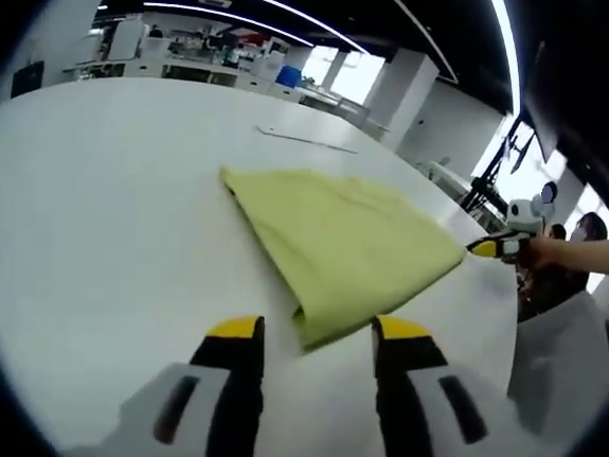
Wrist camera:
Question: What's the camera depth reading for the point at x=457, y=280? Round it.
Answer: 26 cm

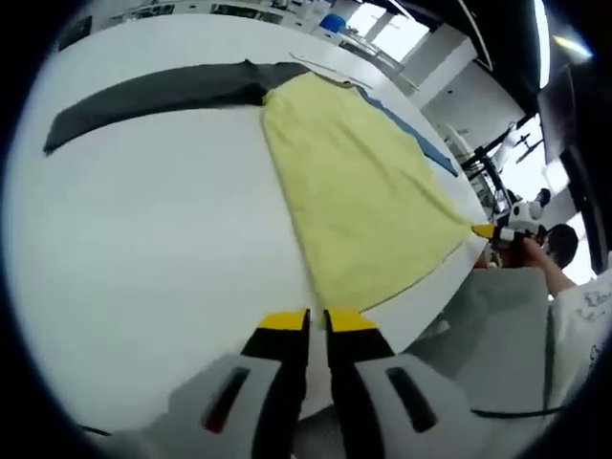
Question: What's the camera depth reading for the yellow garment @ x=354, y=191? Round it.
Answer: 21 cm

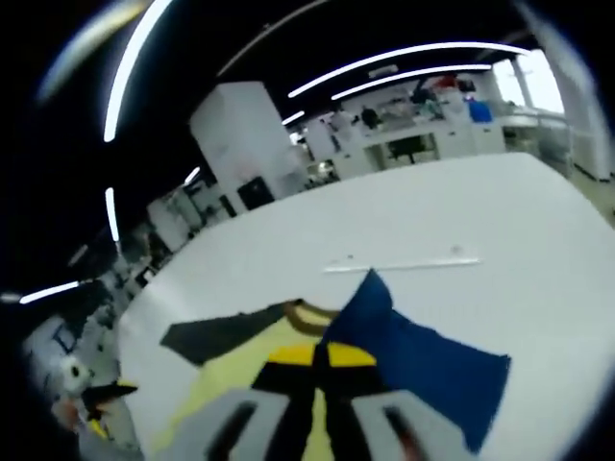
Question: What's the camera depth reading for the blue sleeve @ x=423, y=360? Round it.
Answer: 17 cm

